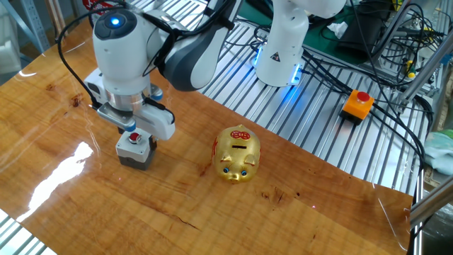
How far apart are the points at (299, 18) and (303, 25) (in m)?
0.025
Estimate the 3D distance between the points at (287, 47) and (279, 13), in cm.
11.3
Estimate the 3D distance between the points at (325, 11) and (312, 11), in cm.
3.9
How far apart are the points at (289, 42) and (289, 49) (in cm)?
2.8
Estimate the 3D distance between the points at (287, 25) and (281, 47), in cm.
7.5
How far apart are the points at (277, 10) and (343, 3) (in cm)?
18.8
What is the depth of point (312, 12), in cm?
87.6
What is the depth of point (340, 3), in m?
0.834
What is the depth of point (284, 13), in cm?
94.1
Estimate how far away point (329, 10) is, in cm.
84.0
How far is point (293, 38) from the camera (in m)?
0.977
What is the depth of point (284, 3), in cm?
92.2
